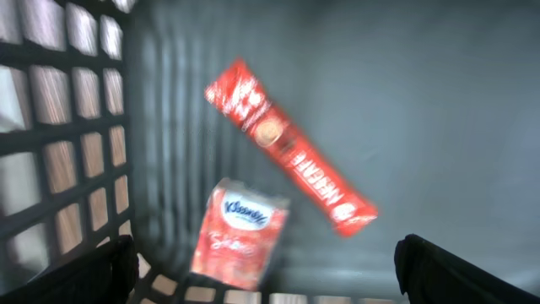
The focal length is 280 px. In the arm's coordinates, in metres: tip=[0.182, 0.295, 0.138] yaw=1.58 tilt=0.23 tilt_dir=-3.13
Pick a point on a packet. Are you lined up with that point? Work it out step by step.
Packet: at (245, 219)
Going straight down, the gripper lands at: (269, 162)
Error right in the picture ≈ -0.016 m
Error up in the picture ≈ -0.035 m
Picture right, in the arm's axes = (cos(yaw), sin(yaw)) = (cos(1.58), sin(1.58)) = (-0.009, 1.000)
Picture up, in the arm's axes = (-sin(yaw), cos(yaw)) = (-1.000, -0.009)
Move = error right * picture right + error up * picture up = -0.016 * (-0.009, 1.000) + (-0.035) * (-1.000, -0.009) = (0.035, -0.016) m
New position = tip + move = (0.182, 0.295) + (0.035, -0.016) = (0.217, 0.279) m
Distance to move = sqrt(0.035^2 + (-0.016)^2) = 0.038 m
Lined up (within 0.02 m)? 0.038 >= 0.02, so no
